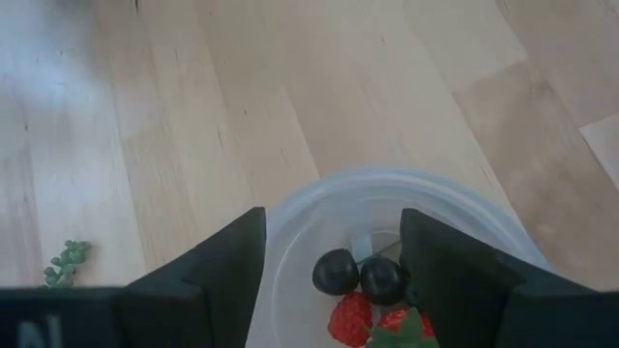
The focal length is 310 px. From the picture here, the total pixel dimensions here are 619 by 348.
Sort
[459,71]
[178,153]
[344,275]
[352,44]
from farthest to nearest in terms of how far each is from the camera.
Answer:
[178,153]
[352,44]
[459,71]
[344,275]

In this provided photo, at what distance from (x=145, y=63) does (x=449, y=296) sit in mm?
279

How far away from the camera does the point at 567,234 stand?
158 millimetres

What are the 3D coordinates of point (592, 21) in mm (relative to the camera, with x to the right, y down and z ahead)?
(158, -84, 173)

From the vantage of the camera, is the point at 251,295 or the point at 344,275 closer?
the point at 251,295

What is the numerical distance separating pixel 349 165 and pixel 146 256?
0.159 meters

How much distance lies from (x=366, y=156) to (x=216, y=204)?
107 millimetres

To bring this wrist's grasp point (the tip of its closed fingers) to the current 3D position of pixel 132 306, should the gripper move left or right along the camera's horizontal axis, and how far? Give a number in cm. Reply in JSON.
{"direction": "left", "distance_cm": 3.2}

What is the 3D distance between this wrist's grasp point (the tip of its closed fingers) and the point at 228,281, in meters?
0.050

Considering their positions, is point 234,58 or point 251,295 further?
point 234,58

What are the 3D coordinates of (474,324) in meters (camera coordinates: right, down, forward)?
(0.036, 0.033, 0.068)

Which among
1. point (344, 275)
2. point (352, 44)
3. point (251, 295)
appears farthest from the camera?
point (352, 44)

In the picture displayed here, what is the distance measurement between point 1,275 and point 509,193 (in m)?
0.384

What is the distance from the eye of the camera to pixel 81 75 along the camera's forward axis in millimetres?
279

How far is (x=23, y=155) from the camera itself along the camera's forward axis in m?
0.281

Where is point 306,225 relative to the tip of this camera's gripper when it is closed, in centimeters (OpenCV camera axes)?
(-1.3, 1.4, 8.0)

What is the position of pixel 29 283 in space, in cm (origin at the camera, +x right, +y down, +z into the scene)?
(-22.5, 8.9, 24.8)

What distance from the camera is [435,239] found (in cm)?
8.2

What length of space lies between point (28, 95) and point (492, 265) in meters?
0.395

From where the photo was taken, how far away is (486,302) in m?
0.064

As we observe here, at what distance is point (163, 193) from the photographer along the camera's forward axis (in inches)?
9.05

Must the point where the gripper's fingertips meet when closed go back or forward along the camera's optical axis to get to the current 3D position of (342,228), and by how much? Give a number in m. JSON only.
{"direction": "forward", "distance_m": 0.077}

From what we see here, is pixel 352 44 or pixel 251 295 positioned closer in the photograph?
pixel 251 295

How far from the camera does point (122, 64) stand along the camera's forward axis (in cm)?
26.8

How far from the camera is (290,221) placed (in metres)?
0.190

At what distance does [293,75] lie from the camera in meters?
0.219

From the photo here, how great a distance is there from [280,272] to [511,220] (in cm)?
13.2
